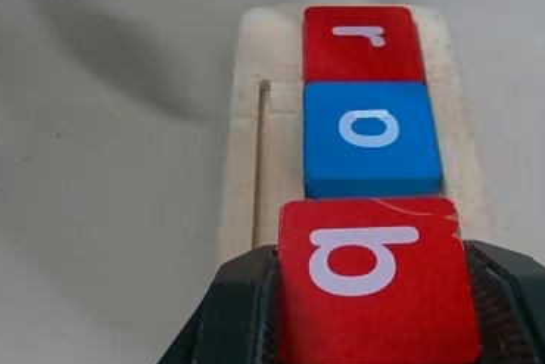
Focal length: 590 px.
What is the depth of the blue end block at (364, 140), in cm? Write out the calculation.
Real size ~ 3.0 cm
Opposite edges: (304, 140), (436, 140)
Apparent size = 436 - 304 = 132 px
Distance = focal length * real size / apparent size = 590 * 3.0 / 132 = 13.4 cm
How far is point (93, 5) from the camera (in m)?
0.181
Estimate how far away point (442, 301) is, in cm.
9.0
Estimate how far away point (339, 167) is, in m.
0.129
